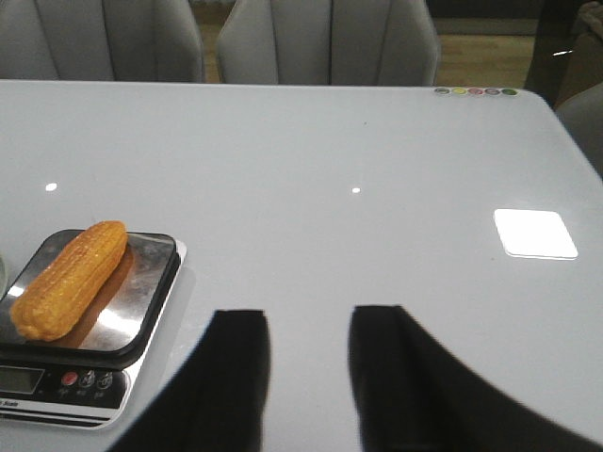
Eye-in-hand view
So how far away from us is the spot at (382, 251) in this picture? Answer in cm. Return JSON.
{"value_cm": 51.0}
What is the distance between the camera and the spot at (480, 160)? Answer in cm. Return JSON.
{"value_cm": 64.2}
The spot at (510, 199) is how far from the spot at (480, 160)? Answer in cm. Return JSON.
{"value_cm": 8.7}
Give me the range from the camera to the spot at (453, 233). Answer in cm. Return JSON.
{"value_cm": 53.1}
